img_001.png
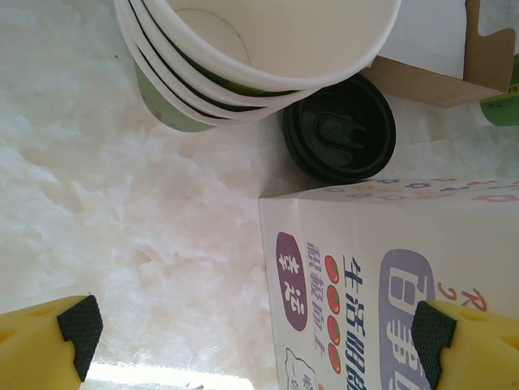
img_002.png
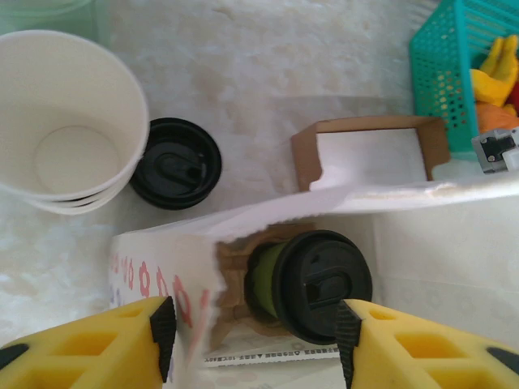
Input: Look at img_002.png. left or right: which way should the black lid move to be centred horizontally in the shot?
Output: Right
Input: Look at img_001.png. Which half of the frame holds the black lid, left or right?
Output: Right
